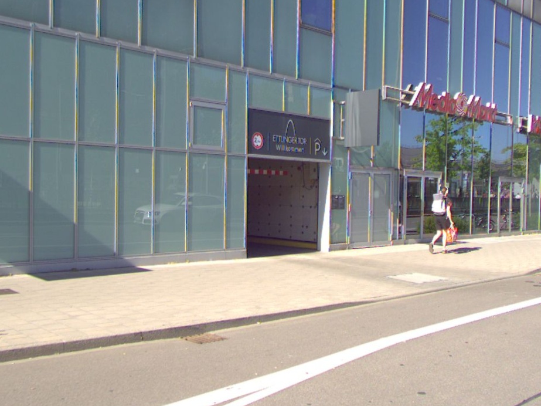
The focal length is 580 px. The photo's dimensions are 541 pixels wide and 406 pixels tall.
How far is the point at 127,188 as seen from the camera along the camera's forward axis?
12187 mm

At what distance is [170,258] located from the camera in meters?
13.0

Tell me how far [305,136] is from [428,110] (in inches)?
248

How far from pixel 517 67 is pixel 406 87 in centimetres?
868

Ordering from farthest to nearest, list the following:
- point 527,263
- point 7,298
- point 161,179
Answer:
1. point 527,263
2. point 161,179
3. point 7,298

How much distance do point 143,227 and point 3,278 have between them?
3396mm

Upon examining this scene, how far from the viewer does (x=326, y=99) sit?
16.7 meters

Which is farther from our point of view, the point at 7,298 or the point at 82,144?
the point at 82,144

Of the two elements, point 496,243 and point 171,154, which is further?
point 496,243

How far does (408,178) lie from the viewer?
19.7 m

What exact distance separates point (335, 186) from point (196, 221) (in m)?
5.13

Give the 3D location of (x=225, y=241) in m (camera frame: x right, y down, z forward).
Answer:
(-1.10, 0.90, 14.13)

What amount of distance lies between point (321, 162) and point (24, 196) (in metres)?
9.02

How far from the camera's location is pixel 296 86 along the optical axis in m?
15.8

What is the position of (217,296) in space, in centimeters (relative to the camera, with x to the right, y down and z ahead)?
(-87, 145, 931)

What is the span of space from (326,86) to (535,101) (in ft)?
46.4

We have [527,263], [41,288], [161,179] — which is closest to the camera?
[41,288]

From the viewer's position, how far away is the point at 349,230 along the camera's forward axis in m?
17.5

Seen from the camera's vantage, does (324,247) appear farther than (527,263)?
Yes

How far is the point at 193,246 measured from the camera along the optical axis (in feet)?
44.1

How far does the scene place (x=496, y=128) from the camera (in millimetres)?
24082

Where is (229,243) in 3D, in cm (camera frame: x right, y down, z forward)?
(-103, 96, 1425)

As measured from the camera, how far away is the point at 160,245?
1284 centimetres
